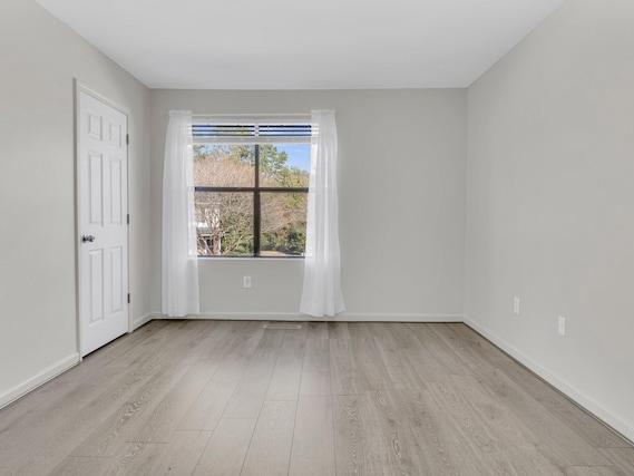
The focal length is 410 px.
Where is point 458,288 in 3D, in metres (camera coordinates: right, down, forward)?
(1.52, 0.54, 4.41)

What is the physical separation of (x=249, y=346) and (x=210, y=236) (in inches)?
58.3

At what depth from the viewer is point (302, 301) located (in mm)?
4330

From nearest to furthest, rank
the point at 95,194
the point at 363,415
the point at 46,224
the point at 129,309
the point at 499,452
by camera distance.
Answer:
1. the point at 499,452
2. the point at 363,415
3. the point at 46,224
4. the point at 95,194
5. the point at 129,309

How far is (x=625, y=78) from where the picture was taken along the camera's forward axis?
2.14 meters

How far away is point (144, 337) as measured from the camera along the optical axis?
3.79m

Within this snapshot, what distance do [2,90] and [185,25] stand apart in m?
1.26

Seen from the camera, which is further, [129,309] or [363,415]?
[129,309]

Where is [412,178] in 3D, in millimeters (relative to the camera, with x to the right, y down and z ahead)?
(1022, -630, 4369)

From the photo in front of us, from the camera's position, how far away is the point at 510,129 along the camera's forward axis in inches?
134

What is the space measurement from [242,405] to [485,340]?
2.41 metres

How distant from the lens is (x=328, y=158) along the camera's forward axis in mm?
4264

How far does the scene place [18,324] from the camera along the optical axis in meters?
2.46

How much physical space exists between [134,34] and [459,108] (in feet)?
10.4

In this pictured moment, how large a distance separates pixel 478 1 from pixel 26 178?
3057 mm

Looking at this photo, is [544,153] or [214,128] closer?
[544,153]

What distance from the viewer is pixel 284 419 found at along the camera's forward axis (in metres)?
2.21

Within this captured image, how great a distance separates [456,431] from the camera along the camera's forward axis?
2101mm

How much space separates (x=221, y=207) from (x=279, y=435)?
290cm

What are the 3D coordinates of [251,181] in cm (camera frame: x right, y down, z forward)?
(-72, -62, 446)

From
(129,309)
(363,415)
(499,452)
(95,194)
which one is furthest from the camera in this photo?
(129,309)

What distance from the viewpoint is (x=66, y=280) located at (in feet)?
9.64

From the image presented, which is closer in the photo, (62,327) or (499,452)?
(499,452)
